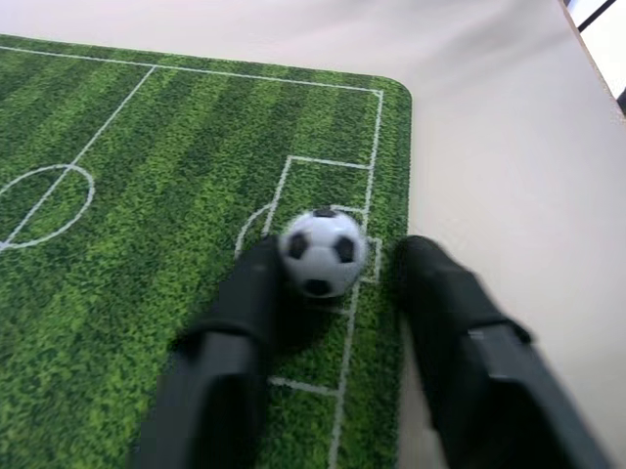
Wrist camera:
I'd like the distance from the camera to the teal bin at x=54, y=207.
I don't see any teal bin in this image.
Say whether the mat at x=147, y=195 is located less than 20 centimeters from the camera that shot this. Write 1 for yes and 0 for no.
1
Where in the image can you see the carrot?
This photo doesn't show any carrot.
